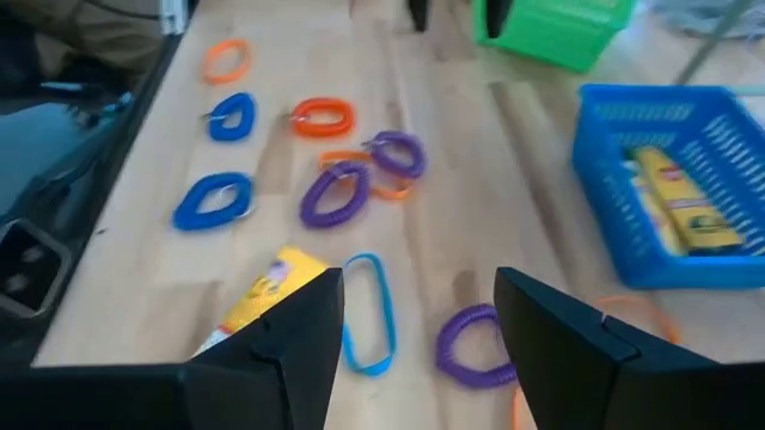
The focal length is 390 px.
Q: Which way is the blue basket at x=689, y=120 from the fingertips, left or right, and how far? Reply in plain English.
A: Measured left/right from the fingertips, the blue basket at x=689, y=120 sits 9 inches right.
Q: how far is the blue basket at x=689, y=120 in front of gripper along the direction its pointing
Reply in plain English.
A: The approach-axis offset between the TCP and the blue basket at x=689, y=120 is 8 inches.
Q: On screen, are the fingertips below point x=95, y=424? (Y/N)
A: N.
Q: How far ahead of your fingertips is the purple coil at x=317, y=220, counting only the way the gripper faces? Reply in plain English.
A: The approach depth from the fingertips to the purple coil at x=317, y=220 is about 6 inches.
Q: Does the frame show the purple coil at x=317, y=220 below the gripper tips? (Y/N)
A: N.
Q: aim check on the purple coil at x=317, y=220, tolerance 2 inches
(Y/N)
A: N
